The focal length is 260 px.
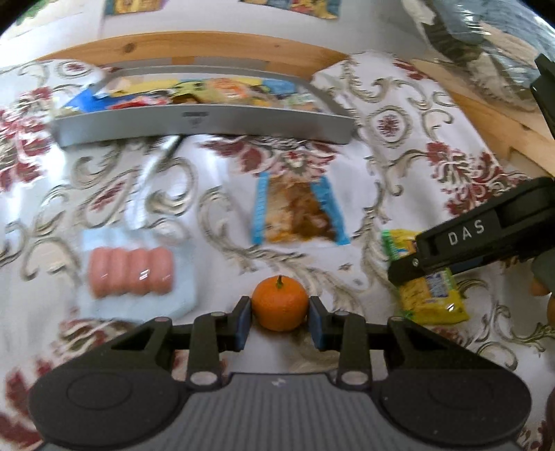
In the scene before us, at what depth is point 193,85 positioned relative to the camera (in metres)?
0.379

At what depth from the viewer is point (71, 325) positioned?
12.7 cm

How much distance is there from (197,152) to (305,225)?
123 millimetres

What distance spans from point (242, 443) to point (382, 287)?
0.595 feet

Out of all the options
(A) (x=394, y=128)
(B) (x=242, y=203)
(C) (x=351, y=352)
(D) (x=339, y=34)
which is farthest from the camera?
(D) (x=339, y=34)

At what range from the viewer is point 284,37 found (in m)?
0.447

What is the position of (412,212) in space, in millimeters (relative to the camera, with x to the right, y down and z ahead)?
(148, -32, 261)

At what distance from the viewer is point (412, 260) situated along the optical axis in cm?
16.7

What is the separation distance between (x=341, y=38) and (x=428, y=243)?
620 millimetres

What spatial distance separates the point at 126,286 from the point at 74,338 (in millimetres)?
55

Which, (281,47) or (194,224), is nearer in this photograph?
(194,224)

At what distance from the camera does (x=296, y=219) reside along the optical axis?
0.223 m

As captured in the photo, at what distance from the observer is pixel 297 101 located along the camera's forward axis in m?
0.278

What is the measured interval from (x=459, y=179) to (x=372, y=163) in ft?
0.355

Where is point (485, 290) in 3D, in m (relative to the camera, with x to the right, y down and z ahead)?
(0.173, 0.041, 0.163)

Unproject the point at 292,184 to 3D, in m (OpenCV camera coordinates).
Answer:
(0.012, -0.053, 0.236)

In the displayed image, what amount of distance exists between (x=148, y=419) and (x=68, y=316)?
0.494ft

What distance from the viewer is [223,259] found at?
196mm

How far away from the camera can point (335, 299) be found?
7.24 inches

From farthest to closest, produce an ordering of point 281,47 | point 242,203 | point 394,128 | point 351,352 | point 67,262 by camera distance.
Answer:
point 281,47 > point 394,128 > point 242,203 > point 67,262 > point 351,352

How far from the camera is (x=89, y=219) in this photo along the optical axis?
0.528 feet
